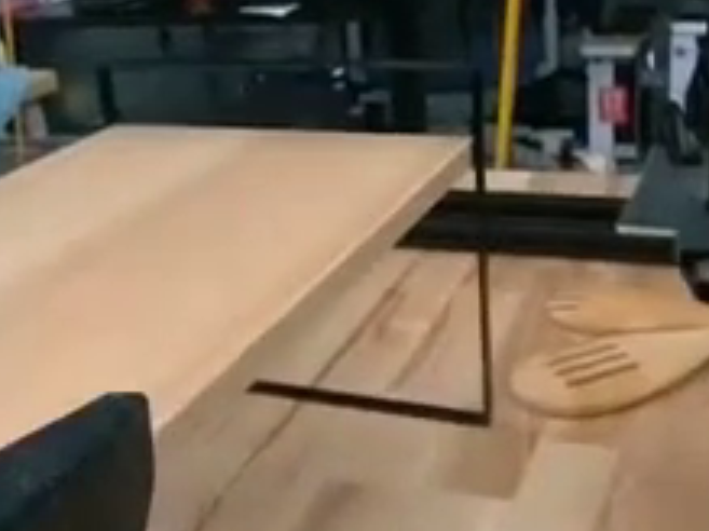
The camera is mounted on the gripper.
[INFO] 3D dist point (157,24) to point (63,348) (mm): 1917
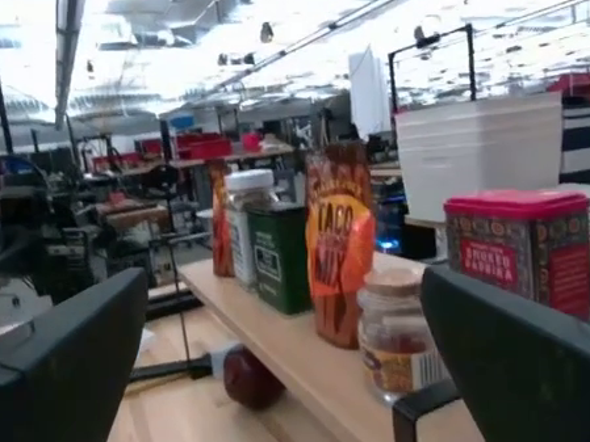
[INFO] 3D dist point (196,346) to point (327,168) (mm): 443
